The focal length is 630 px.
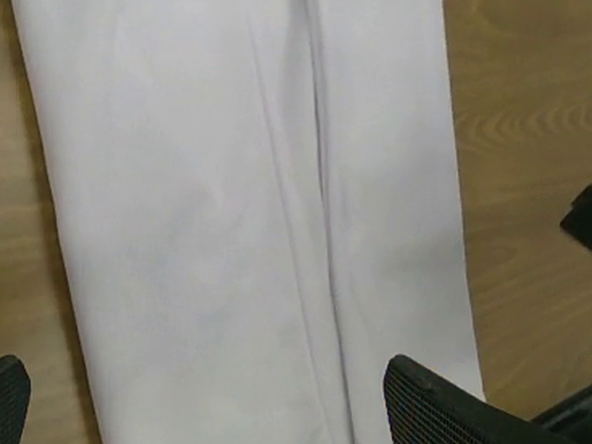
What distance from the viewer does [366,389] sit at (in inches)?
11.79

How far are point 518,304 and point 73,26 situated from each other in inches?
12.32

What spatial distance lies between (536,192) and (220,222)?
0.828ft

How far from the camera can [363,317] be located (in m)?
0.306

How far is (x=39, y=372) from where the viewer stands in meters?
0.204

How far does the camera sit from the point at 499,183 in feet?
1.303

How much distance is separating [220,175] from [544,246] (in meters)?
0.264

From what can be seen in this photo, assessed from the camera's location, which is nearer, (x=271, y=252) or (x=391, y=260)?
(x=271, y=252)

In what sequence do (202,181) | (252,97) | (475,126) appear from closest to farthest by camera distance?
(202,181) → (252,97) → (475,126)

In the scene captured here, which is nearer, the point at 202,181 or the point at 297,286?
the point at 202,181

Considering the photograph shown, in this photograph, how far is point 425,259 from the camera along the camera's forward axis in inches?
13.47

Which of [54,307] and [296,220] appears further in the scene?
[296,220]

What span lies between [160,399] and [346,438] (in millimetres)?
98

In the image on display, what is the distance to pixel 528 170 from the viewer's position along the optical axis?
420 mm

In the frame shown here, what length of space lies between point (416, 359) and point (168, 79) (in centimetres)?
18.9

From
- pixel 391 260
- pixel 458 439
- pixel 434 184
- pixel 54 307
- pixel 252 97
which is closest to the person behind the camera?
pixel 458 439

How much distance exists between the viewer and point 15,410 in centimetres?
13.2

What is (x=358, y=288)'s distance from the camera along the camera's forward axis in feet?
1.006

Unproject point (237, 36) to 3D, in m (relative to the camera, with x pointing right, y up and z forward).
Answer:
(-0.024, 0.075, 0.265)

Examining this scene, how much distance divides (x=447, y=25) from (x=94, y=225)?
0.792ft

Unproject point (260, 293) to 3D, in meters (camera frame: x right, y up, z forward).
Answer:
(-0.015, -0.030, 0.264)

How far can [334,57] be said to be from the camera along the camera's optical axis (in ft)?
1.001

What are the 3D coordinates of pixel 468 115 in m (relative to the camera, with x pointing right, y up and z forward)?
(0.097, 0.059, 0.379)
